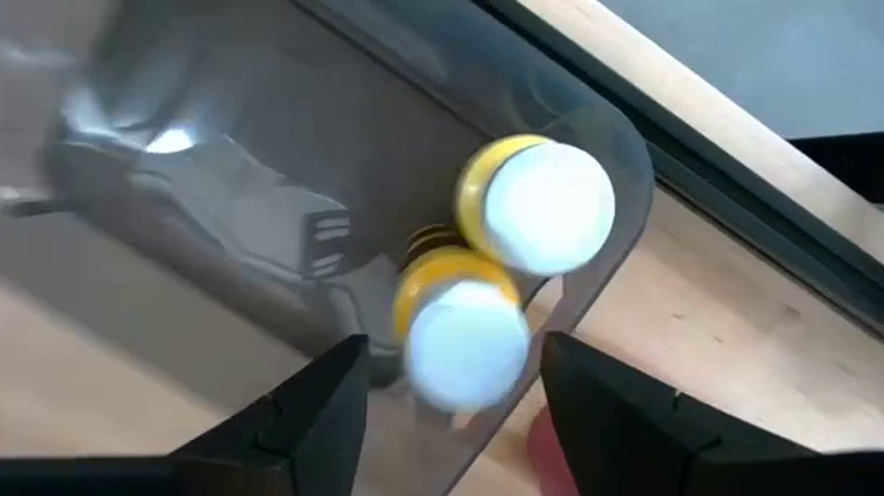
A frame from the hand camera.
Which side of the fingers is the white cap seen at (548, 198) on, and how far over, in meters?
Right by 0.017 meters
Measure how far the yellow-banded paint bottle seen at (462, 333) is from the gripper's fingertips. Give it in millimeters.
6 millimeters
